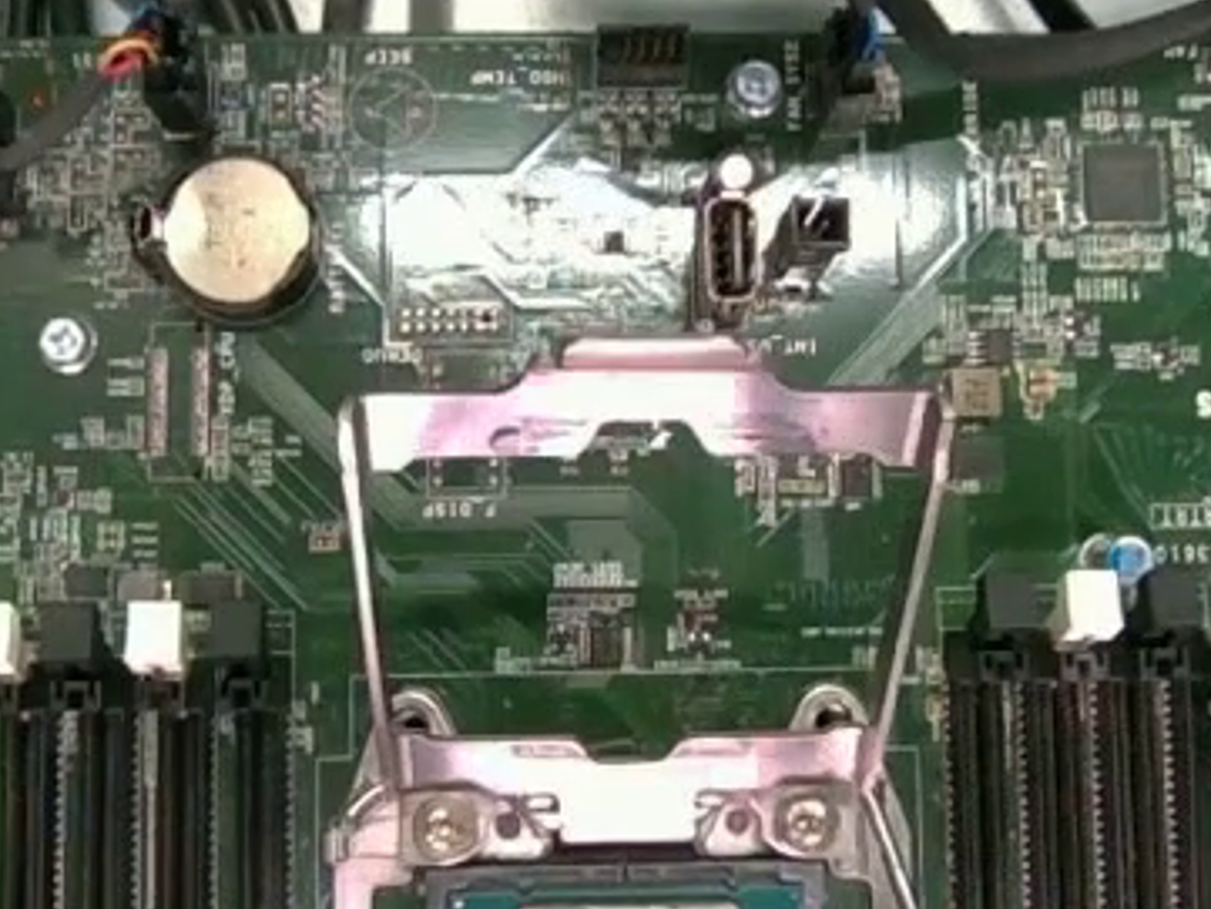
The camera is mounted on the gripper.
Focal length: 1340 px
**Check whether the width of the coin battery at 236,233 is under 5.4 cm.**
yes

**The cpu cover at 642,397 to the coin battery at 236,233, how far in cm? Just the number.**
5.8

